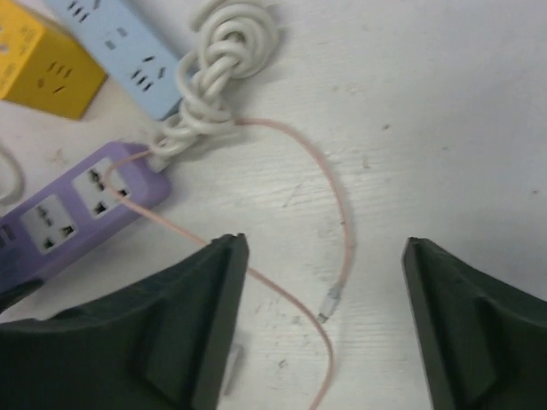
From which side should air be blown at the purple power strip at pixel 72,215 to move it away from the photo's middle, right or left? right
Which of left or right would make the claim 'the yellow cube plug at pixel 22,57 isn't on the gripper's ___' the truth, judging by the camera view? right
